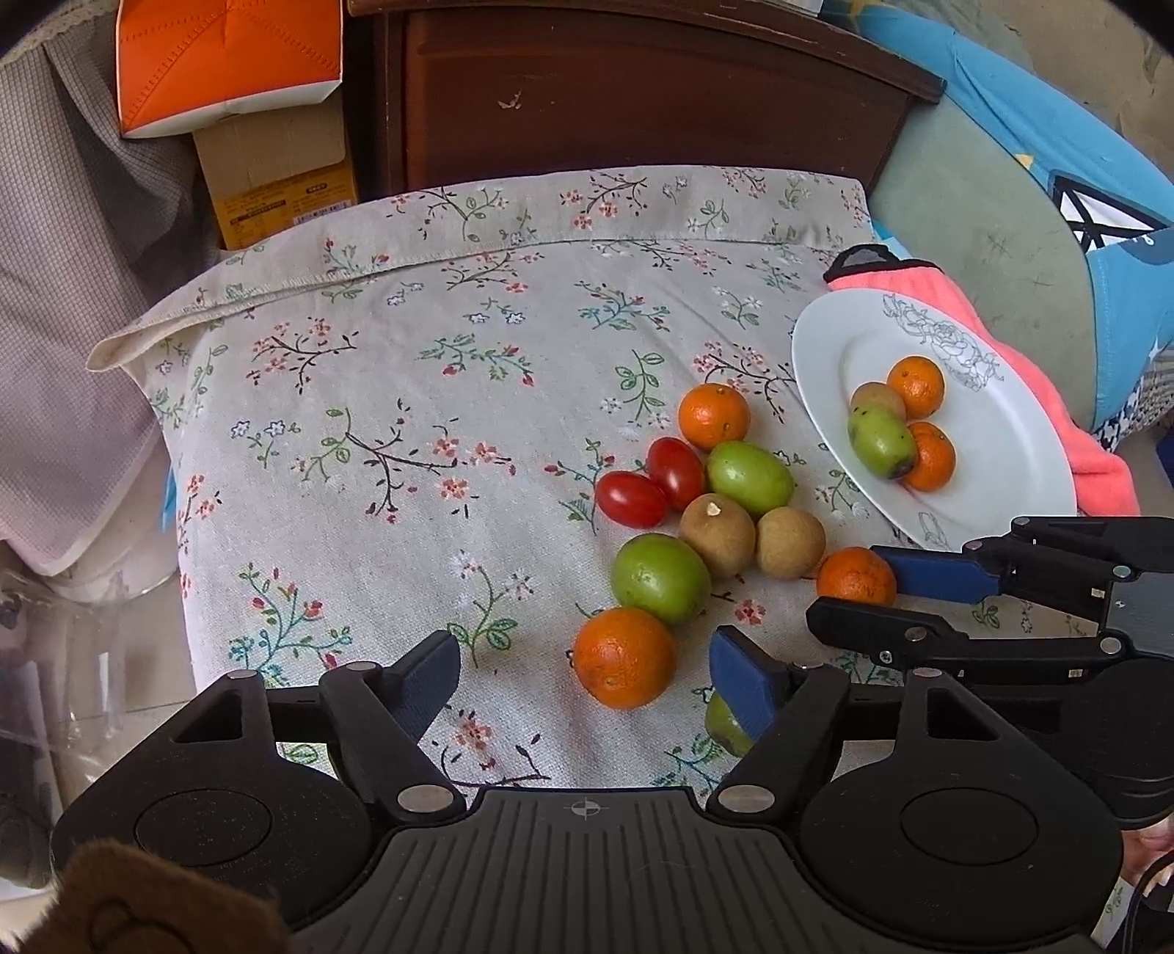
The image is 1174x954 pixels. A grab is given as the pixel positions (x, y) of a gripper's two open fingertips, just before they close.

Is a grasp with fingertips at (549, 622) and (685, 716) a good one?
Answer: Yes

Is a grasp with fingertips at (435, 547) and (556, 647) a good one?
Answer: No

